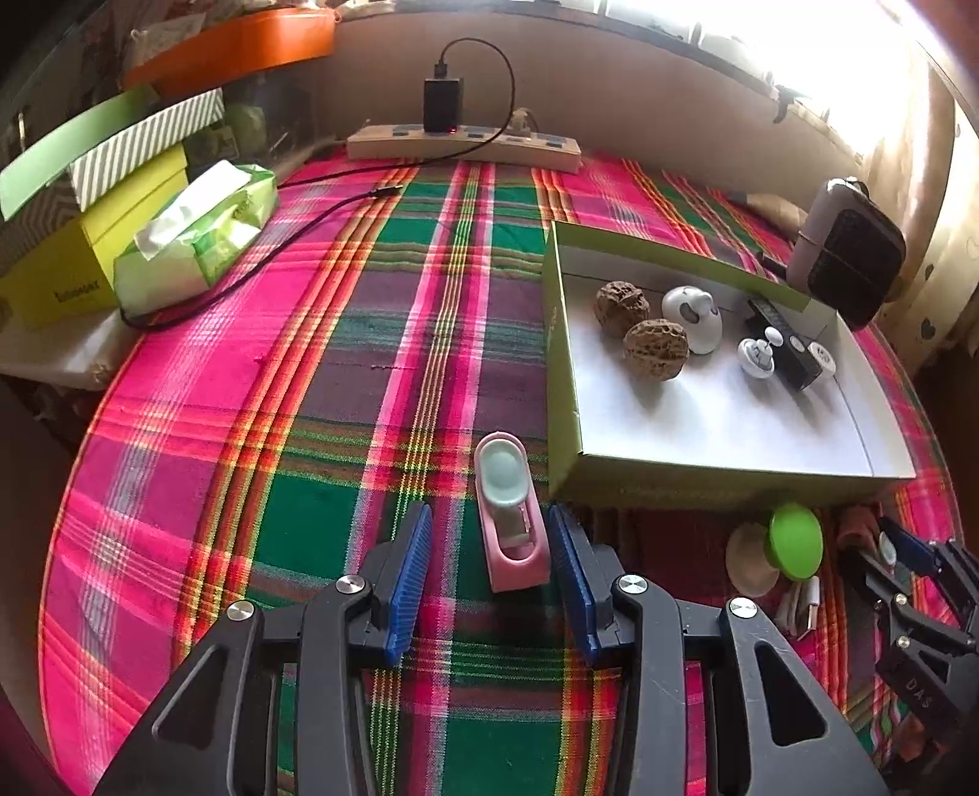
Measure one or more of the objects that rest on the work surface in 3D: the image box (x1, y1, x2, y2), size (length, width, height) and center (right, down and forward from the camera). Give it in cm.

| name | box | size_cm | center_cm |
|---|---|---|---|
| pink plastic peeler | [474, 432, 551, 593] | [4.7, 1.8, 2.4] | [0.6, 3.8, 11.6] |

